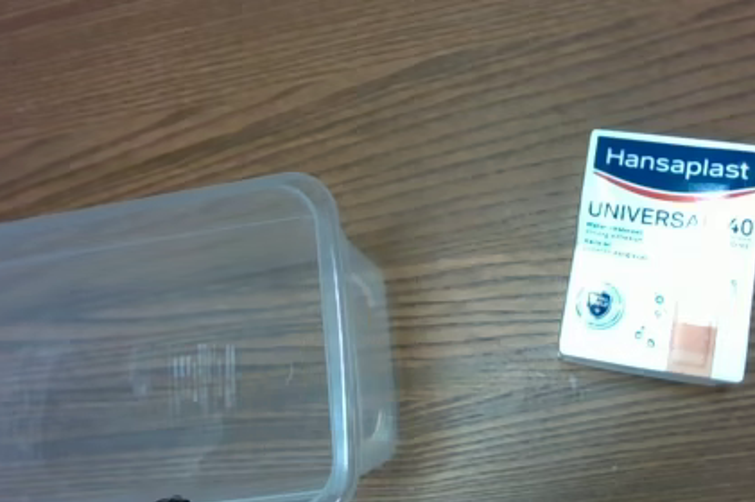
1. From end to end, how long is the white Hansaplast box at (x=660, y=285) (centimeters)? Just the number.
11
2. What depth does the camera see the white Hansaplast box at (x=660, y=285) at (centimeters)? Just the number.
26
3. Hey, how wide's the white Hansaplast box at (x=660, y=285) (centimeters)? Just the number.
8
